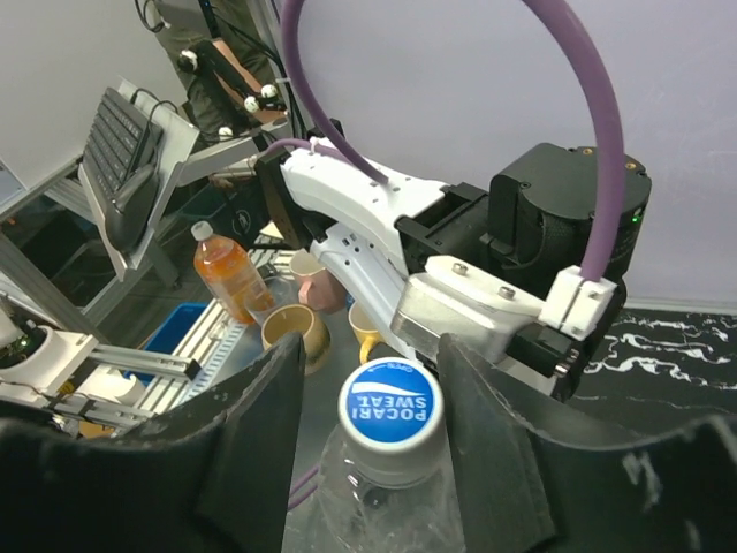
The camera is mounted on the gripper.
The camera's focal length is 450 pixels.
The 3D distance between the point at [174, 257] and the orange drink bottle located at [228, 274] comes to 2.03m.
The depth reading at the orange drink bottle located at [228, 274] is 0.76m.
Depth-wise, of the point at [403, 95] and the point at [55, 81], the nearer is the point at [403, 95].
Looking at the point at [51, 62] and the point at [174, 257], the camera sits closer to the point at [51, 62].
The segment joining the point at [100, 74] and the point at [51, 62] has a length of 0.20m.
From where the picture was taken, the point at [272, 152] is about 0.44m away.
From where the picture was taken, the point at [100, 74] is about 1.97m away.
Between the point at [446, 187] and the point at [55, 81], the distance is 2.13m.
